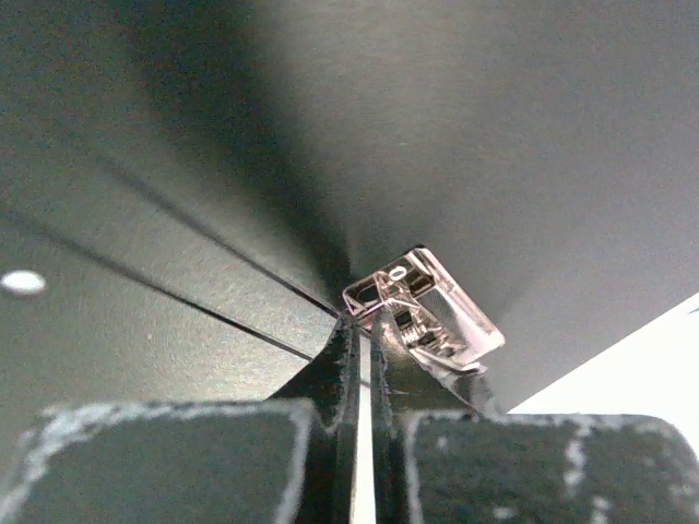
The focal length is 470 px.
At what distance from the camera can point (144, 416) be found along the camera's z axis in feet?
0.112

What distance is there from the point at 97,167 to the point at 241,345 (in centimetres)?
7.2

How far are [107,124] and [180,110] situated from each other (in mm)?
12

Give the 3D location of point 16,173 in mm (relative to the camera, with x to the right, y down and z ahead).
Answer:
(-57, -15, 84)

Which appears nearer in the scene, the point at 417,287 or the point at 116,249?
the point at 116,249

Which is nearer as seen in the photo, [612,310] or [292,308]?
[292,308]

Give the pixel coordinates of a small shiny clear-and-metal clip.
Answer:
[429,307]

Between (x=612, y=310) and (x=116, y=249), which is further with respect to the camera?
(x=612, y=310)

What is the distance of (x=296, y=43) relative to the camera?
0.270 ft

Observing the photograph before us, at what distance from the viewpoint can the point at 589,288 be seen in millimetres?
202

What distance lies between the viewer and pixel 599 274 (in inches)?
7.70

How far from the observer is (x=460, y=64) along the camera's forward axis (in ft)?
0.317

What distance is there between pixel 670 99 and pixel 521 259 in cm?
6.5

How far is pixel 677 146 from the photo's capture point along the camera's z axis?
145 mm

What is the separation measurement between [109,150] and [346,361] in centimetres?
6.1

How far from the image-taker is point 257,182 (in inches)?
4.00

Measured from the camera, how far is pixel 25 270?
99mm

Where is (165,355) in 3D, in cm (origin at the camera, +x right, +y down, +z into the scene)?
(-5.2, 2.6, 13.5)
